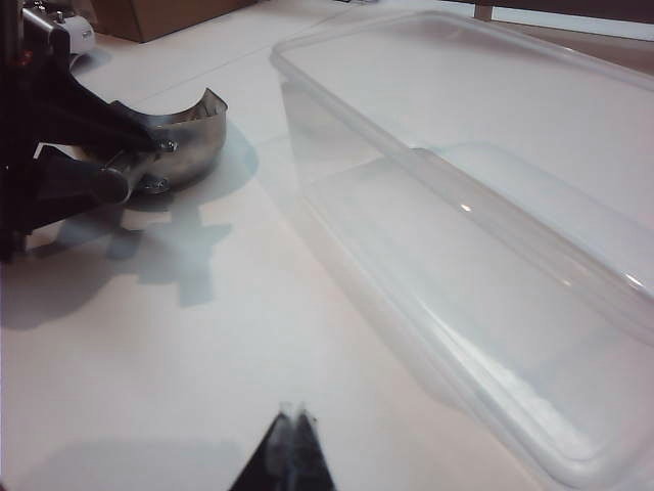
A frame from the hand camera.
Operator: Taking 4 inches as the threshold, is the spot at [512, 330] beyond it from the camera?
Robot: yep
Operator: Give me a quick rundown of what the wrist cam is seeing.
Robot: A white tabletop with a large clear plastic container on the right. On the left, a dark mechanical arm or gripper with a curved metal piece on its end reaches in and casts a shadow. Part of a brown box shows at the top left, and a dark pointed tip pokes in at the bottom edge.
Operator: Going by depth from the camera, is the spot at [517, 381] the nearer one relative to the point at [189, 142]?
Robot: yep
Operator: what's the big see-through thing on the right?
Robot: It's a clear plastic container, like a storage bin or tray.
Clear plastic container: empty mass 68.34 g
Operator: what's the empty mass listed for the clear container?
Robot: 68.34 g
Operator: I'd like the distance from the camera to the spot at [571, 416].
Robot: 8.2 inches
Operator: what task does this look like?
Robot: Unclear, maybe handling something with the clear container.
